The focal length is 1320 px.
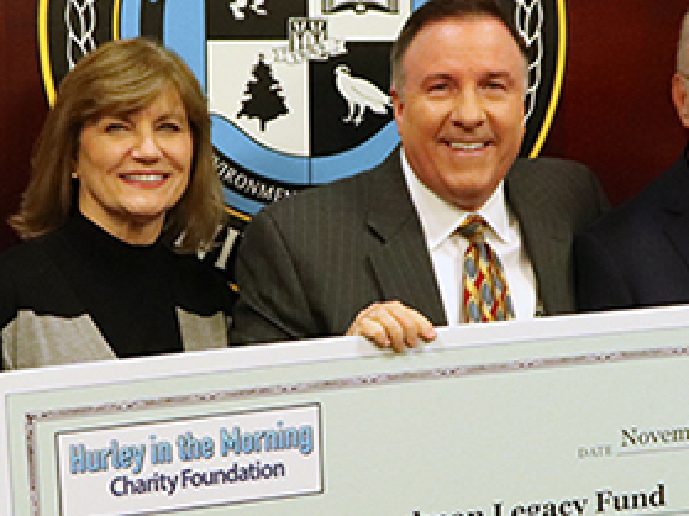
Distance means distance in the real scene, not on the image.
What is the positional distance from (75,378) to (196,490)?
0.20 meters

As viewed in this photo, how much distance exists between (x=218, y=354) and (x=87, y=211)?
1.81ft

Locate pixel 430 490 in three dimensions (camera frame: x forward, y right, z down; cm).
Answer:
(170, 11, 30)

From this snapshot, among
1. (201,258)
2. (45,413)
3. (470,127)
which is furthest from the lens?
(201,258)

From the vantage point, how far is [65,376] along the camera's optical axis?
158 cm

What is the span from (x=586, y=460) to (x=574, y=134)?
0.94 meters

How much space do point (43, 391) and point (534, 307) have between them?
806 millimetres

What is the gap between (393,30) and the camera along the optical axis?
2.44 metres

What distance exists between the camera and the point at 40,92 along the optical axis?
2339mm

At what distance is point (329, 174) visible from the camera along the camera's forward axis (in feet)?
8.05

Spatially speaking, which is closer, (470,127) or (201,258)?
(470,127)

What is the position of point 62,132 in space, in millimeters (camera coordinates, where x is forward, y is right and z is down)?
(2078, -440, -198)

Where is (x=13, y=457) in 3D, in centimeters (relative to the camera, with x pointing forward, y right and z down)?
(158, -39, 24)

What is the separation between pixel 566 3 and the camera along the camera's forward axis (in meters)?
2.49

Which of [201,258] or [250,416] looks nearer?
[250,416]

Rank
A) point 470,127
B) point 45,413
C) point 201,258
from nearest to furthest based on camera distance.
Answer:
1. point 45,413
2. point 470,127
3. point 201,258

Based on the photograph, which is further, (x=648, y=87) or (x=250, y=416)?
(x=648, y=87)

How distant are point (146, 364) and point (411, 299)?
0.50 meters

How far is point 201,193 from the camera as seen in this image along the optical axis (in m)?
2.16

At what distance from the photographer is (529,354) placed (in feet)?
5.64

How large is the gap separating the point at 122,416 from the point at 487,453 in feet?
1.54

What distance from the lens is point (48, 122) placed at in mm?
2116

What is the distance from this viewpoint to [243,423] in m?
1.64
